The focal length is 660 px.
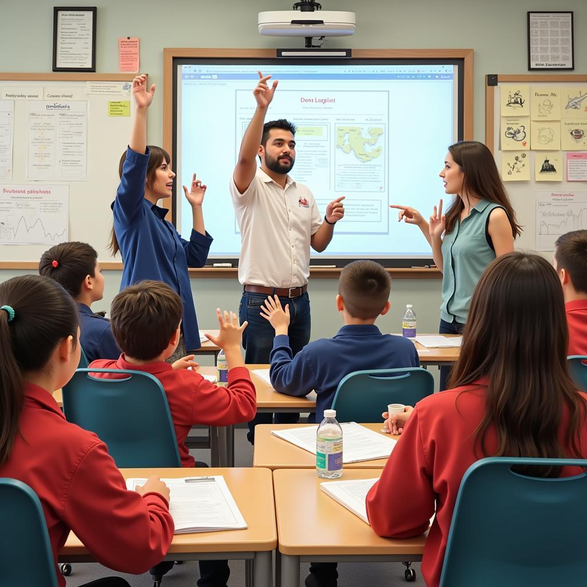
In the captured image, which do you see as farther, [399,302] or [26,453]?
[399,302]

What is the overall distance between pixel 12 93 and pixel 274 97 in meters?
1.81

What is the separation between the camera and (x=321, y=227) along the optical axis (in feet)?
12.5

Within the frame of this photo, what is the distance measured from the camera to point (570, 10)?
463 centimetres

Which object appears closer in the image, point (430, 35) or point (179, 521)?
point (179, 521)

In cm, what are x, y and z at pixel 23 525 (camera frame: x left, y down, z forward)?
(45, 39, 110)

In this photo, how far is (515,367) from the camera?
3.84 ft

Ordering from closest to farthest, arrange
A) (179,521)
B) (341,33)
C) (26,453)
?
(26,453)
(179,521)
(341,33)

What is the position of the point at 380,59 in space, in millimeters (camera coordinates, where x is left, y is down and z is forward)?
(-600, -1617, 4566)

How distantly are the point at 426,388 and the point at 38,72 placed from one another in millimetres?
3750

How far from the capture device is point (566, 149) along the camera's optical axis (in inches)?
184

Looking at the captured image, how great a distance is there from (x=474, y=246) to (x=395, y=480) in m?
2.27

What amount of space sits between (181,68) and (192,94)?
0.19 m

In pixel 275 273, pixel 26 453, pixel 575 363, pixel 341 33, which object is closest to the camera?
pixel 26 453

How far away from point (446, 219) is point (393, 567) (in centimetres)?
179

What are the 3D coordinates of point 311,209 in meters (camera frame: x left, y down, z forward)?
(-0.11, -0.49, 3.85)

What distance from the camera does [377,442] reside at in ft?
6.06

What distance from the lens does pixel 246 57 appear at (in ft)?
14.8

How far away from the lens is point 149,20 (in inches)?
178

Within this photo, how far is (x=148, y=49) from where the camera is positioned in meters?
4.55

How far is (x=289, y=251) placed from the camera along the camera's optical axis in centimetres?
368

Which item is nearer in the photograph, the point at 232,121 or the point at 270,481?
the point at 270,481

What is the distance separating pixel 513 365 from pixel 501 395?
0.06m
